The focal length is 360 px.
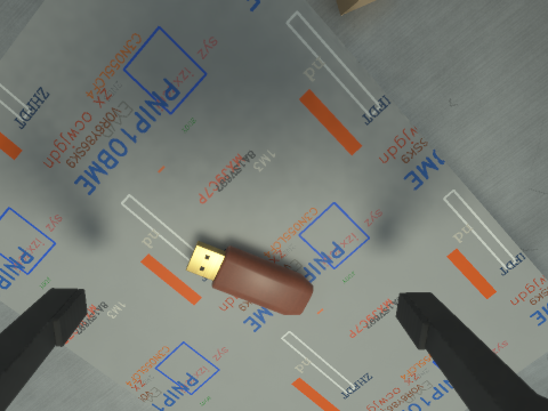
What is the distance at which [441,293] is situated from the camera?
160 mm

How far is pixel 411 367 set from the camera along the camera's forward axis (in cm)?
17.1

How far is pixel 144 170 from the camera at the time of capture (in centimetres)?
13.5

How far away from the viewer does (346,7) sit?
140 millimetres

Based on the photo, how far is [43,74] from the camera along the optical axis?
0.12 m

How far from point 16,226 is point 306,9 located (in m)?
0.14

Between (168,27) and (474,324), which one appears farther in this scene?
(474,324)

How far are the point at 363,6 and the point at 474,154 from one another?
0.273ft

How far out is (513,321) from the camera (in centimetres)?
16.7

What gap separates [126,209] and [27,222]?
0.04m

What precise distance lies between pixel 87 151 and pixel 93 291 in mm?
59

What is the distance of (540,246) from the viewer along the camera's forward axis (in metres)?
0.19

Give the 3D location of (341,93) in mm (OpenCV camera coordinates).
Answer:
(24, -41, 132)

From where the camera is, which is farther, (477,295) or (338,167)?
(477,295)

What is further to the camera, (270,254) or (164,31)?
(270,254)

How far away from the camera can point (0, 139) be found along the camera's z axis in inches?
5.00

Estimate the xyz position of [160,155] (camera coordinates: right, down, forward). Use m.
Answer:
(-0.043, -0.019, 0.133)
